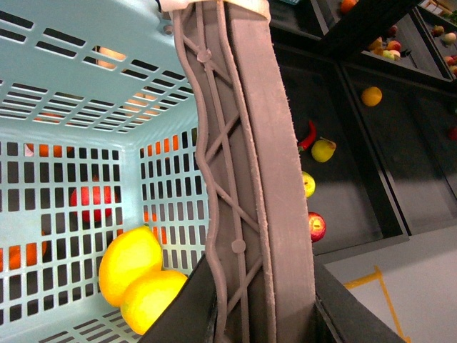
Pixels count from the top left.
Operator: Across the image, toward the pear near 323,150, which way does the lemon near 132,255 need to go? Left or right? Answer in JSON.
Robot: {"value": "right"}
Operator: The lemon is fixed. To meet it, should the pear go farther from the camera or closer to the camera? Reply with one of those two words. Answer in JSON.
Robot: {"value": "closer"}
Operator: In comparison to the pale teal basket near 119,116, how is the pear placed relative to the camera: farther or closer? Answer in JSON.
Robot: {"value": "farther"}
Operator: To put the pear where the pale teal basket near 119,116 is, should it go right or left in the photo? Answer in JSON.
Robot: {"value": "left"}
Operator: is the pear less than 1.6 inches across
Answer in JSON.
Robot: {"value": false}
